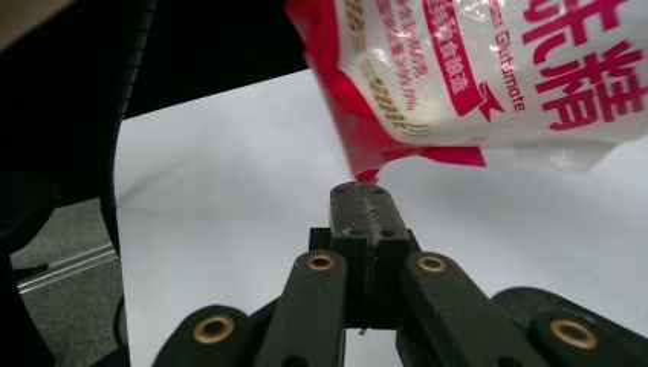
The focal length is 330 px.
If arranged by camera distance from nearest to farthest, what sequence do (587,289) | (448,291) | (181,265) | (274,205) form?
(448,291), (587,289), (181,265), (274,205)

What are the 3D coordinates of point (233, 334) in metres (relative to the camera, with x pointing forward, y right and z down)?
(0.054, -0.015, 0.025)

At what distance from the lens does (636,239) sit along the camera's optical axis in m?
0.217

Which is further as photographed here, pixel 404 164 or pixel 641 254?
pixel 404 164

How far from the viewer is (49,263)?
3.640ft

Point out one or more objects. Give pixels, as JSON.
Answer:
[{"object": "pouch", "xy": [489, 75]}]

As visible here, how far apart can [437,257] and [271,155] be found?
26.0 centimetres

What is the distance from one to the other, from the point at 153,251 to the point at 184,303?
0.056 m

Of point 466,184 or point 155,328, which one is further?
point 466,184

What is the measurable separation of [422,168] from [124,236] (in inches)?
9.76

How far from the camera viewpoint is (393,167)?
291 millimetres

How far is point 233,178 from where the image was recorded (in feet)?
0.976

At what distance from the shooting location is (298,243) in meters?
0.232

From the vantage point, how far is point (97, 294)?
1.003m

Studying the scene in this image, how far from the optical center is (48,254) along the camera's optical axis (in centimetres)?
113.9

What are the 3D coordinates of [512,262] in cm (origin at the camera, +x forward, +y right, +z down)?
(20.8, 11.9, 5.0)

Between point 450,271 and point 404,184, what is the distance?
0.693ft

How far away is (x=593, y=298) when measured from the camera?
0.618ft
